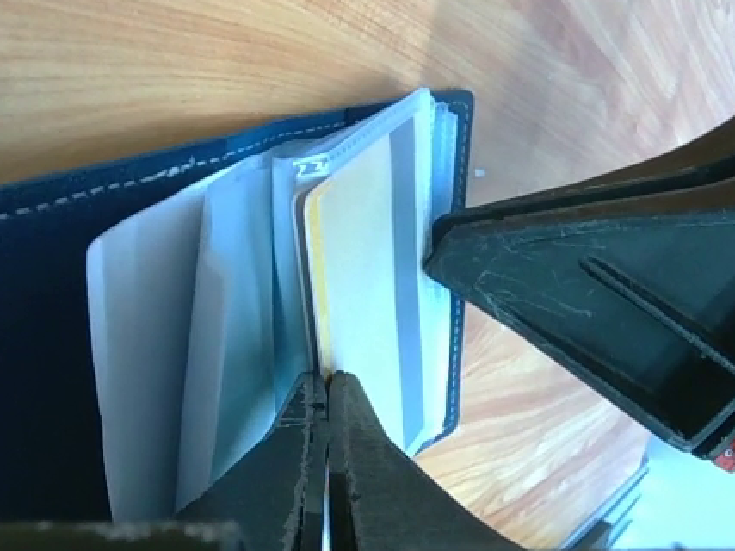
From where this photo was taken, how far away is point 548,362?
I'd say 35.1 centimetres.

More than 50 centimetres between the camera and point 722,453? (Y/N)
N.

Checking: how far is point 463,167 from my camera right now?
Its depth is about 20.8 centimetres.

How far away from the viewer does point 627,467 sit?
It's about 67.4 centimetres away.

Estimate how far from the lens point 395,546 is.
The camera is 6.9 centimetres from point 395,546.

Depth of point 692,68 from the viewer?
That's 44.4 centimetres.

